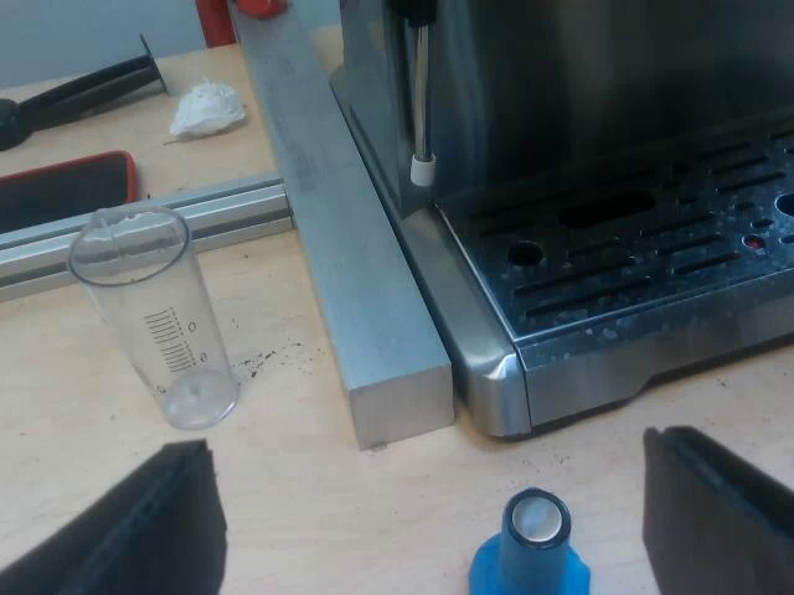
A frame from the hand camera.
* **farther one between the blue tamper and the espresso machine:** the espresso machine
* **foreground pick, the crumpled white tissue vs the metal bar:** the metal bar
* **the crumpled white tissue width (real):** 2 inches
